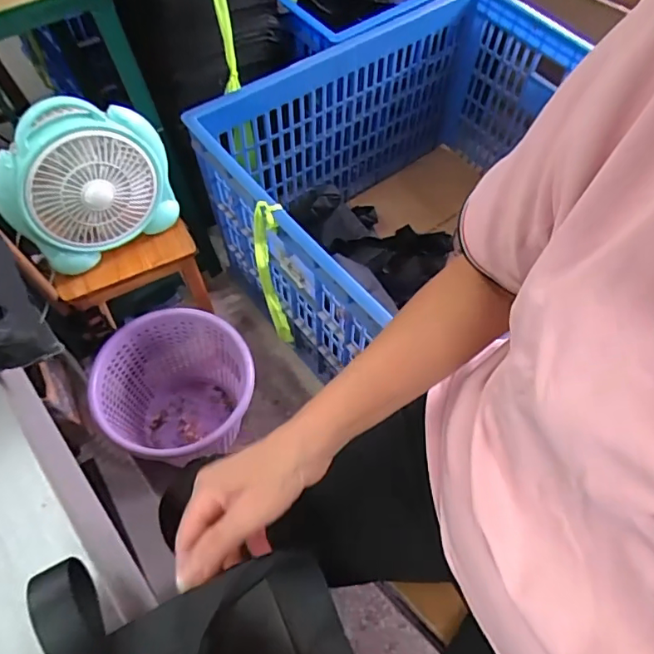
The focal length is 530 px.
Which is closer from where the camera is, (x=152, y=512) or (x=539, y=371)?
(x=539, y=371)

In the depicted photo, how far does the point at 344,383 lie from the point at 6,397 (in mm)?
283

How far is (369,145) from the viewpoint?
1341mm

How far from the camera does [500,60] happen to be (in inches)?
48.67

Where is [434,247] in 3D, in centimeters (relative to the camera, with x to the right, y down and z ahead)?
(27.8, -20.7, 135.2)

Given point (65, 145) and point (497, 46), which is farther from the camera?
point (497, 46)

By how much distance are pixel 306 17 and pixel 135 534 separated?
1.054 meters

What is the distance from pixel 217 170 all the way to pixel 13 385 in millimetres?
590

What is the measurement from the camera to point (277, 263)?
102.2 centimetres

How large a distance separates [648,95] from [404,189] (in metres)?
1.238

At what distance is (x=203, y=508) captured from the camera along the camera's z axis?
38.4 centimetres

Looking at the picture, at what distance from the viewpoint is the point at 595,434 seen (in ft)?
0.795

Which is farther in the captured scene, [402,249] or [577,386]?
[402,249]

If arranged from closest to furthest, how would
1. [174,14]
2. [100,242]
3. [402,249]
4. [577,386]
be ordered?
1. [577,386]
2. [100,242]
3. [174,14]
4. [402,249]

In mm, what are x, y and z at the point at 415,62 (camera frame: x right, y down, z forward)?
(208, -622, 1218)

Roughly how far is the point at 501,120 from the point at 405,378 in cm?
120.2

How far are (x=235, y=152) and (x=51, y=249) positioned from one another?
1.429ft

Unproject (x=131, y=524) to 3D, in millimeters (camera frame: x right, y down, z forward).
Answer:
(-309, 313, 848)

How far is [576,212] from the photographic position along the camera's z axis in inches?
9.11

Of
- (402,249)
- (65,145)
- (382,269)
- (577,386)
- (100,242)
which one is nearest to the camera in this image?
(577,386)

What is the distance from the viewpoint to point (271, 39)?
1105 mm

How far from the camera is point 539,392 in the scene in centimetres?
27.1

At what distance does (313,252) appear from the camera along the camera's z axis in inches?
32.39
